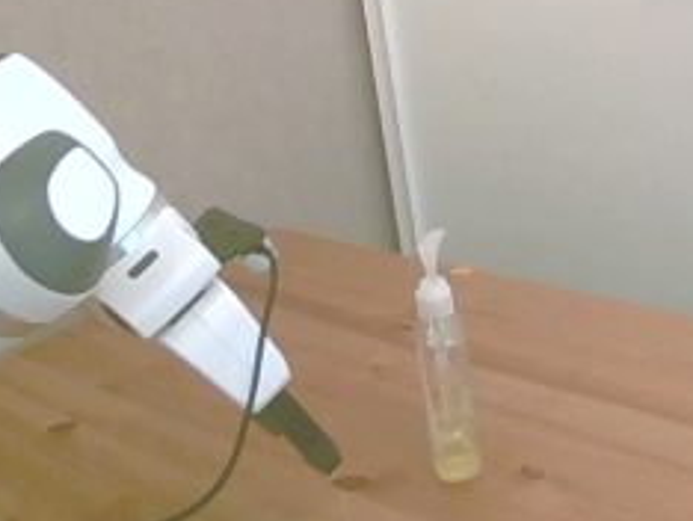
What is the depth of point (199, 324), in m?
0.700
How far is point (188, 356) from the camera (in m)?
0.695
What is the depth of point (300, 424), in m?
0.777
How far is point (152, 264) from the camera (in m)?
0.713
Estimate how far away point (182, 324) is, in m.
0.701
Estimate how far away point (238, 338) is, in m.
0.706
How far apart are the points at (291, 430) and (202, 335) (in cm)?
11.6
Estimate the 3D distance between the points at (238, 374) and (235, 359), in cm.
0.9
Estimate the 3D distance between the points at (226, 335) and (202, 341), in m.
0.014
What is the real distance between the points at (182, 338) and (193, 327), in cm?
1.0
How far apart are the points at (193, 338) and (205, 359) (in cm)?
1.4
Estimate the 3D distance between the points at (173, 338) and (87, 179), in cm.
11.0
